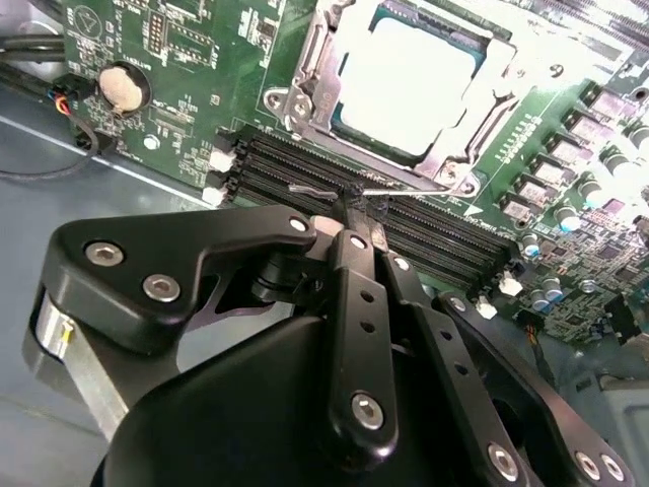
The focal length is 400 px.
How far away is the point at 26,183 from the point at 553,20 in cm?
22.1

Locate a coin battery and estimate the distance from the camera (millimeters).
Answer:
(125, 85), 176 millimeters

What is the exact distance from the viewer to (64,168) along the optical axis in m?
0.184

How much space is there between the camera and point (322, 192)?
0.638ft

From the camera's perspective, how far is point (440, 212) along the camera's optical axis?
0.191 metres

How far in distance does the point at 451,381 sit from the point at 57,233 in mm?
77

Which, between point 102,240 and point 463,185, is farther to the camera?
point 463,185

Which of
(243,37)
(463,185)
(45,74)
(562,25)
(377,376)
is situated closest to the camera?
(377,376)

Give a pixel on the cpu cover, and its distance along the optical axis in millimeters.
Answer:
[305,71], 157 millimeters

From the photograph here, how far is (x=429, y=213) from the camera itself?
7.56 inches

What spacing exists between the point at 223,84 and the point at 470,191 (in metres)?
0.119

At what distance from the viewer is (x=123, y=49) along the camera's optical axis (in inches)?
6.80

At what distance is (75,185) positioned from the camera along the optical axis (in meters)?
0.188

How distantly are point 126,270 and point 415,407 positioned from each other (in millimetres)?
59

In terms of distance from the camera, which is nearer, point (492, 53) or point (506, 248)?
point (492, 53)

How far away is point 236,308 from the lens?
0.106 meters

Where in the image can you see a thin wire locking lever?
[309,189]

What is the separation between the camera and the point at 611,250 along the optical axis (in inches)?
7.29

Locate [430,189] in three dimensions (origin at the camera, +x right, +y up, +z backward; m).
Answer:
(0.049, 0.024, -0.183)

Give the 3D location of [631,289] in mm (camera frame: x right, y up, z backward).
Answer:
(153, -24, -197)
